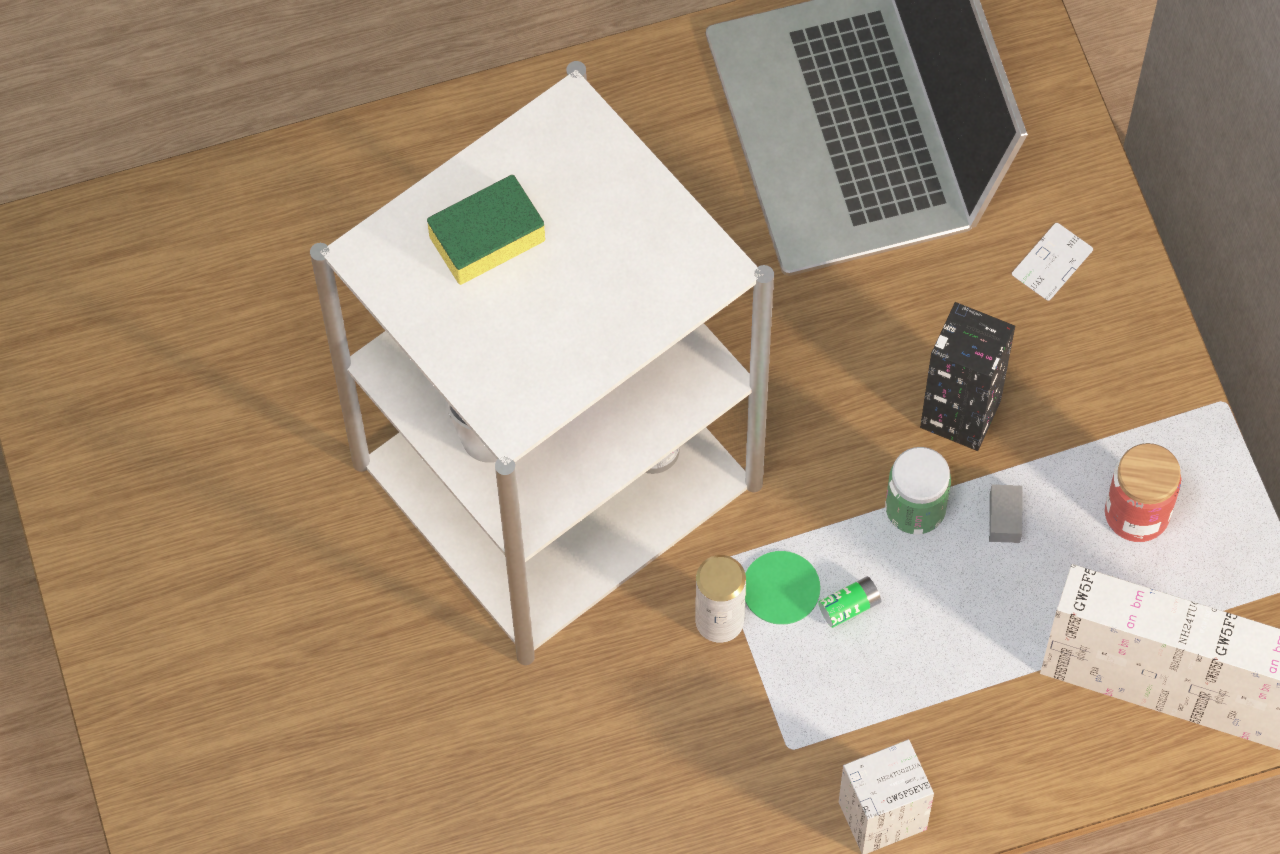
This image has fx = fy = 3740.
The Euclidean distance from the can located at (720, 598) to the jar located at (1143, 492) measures 0.47m.
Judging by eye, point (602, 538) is 4.12m from the camera.
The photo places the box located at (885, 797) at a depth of 3.87m.
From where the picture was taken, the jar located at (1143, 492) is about 4.01m away.
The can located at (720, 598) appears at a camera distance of 3.96m.
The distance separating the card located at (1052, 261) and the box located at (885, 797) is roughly 0.72m.
